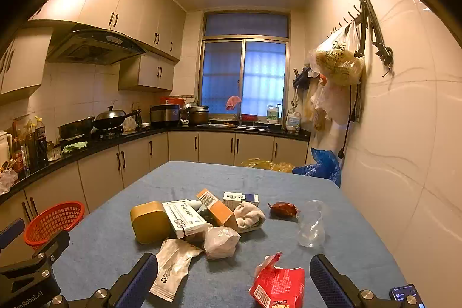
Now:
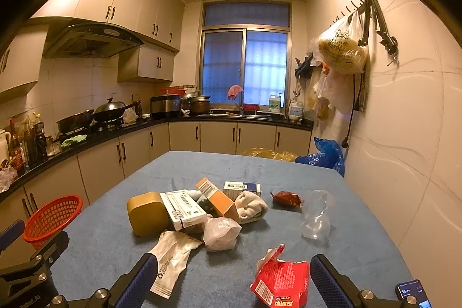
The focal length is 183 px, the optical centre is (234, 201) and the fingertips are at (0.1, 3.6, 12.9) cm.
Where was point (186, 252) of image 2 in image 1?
[187, 259]
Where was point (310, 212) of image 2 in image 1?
[306, 221]
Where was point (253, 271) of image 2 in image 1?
[251, 276]
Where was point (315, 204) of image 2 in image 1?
[311, 214]
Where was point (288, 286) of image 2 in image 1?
[284, 291]
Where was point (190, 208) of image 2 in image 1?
[191, 217]
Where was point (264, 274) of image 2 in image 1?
[261, 280]
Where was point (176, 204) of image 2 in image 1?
[177, 213]
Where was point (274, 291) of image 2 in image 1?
[271, 295]
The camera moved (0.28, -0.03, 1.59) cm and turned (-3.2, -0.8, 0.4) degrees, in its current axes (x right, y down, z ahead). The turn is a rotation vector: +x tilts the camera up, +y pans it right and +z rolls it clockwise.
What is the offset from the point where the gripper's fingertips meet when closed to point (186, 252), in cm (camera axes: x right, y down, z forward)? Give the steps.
Match in image 1: (187, 259)
Lens distortion: small
Corrected for the turn = (187, 259) rotated by (3.2, 0.8, -0.4) degrees = (191, 248)
Disparity in x = 191 - 186 = 5 px, too small to triangulate
Estimated depth ~ 24.4 cm
Right of the camera ~ -6.7 cm
Down from the camera ~ 7.2 cm
From the fingertips = (right, down, depth) - fingertips = (-6.7, 7.2, 24.4) - (0.1, 3.6, 12.9) = (-6.8, 3.6, 11.5) cm
Between the fingers? no
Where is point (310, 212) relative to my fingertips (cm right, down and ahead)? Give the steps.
Match in image 1: (306, 221)
Lens distortion: small
Corrected for the turn = (306, 221) rotated by (3.2, 0.8, -0.4) degrees = (309, 210)
Disparity in y = 210 - 212 = -2 px, too small to triangulate
Estimated depth ~ 31.8 cm
Right of the camera ~ 14.2 cm
Down from the camera ~ 2.0 cm
From the fingertips = (right, down, depth) - fingertips = (14.2, 2.0, 31.8) - (0.1, 3.6, 12.9) = (14.1, -1.6, 18.9) cm
Between the fingers? no
